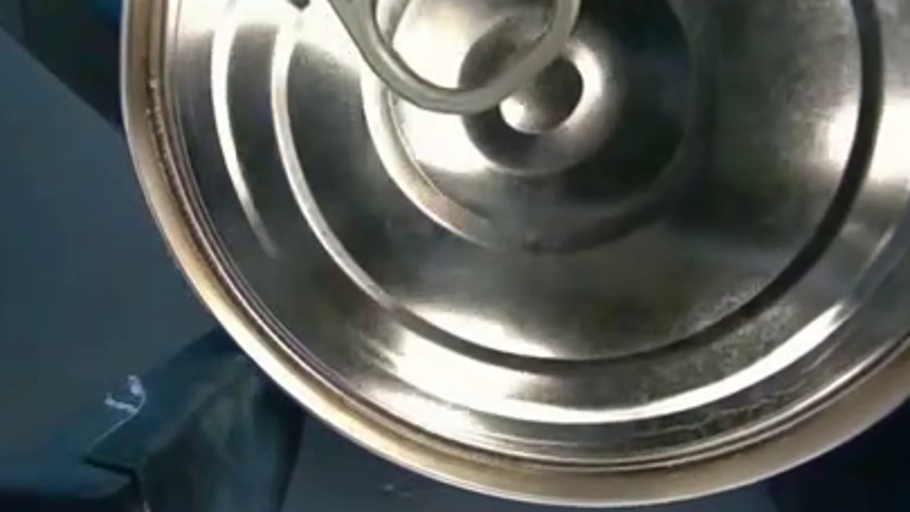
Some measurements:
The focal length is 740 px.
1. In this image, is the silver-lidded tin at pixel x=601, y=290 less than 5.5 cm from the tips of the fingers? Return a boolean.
True
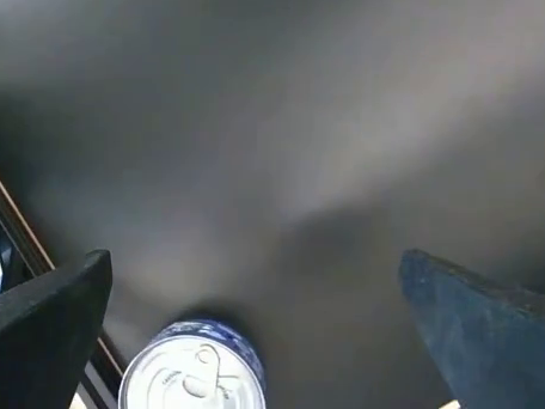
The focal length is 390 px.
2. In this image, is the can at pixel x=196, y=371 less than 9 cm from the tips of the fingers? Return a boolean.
False
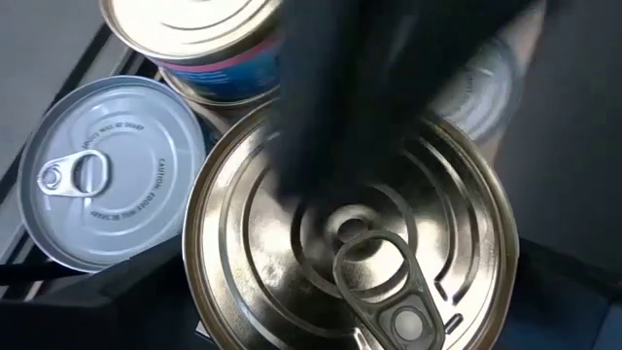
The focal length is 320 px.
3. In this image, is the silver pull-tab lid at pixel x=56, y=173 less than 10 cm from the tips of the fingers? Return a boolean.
False
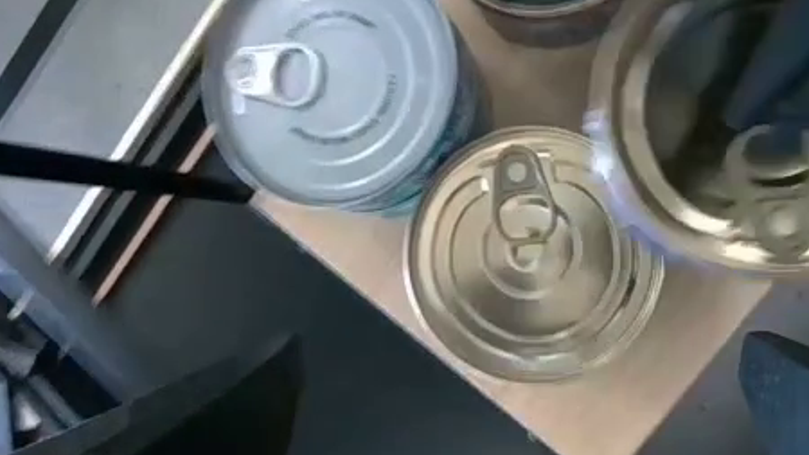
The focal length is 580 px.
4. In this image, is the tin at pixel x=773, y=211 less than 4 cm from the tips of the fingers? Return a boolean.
False
